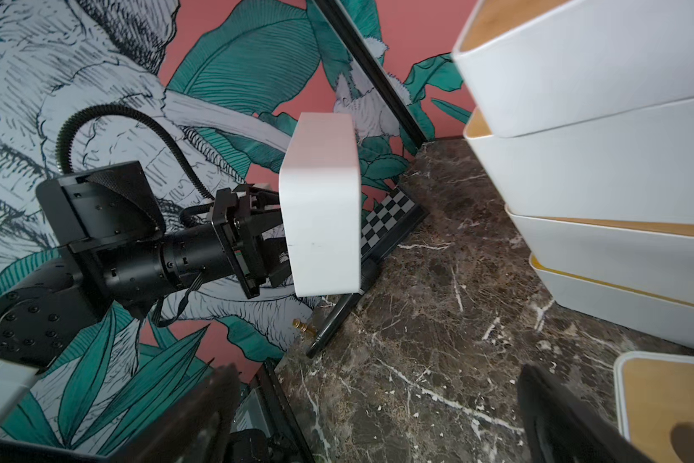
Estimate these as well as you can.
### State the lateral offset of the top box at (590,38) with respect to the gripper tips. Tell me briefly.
Around 9.2 centimeters to the right.

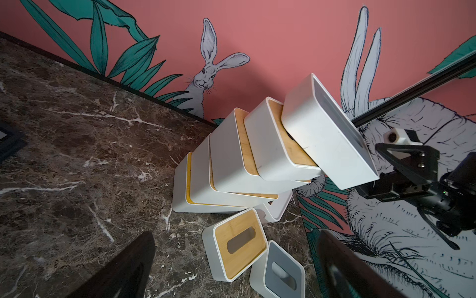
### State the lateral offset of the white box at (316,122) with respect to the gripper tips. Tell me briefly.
Around 11.7 centimeters to the right.

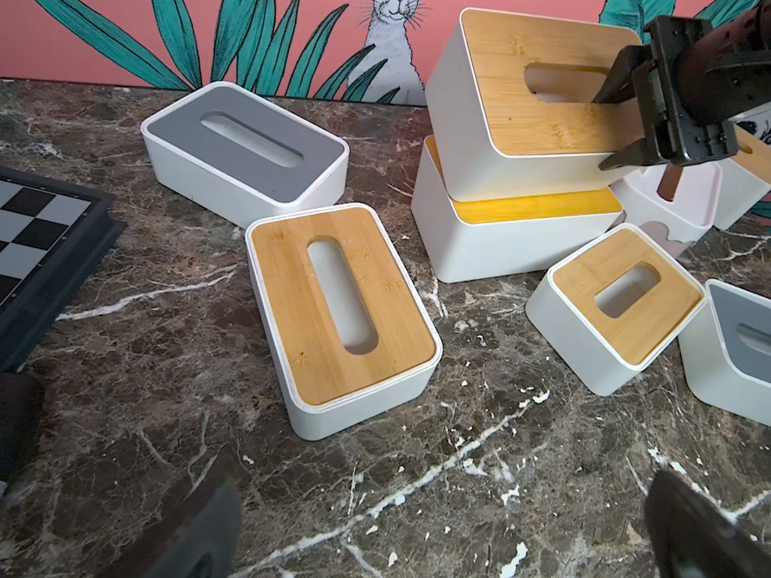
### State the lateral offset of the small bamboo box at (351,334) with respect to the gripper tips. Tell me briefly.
Around 7.1 centimeters to the left.

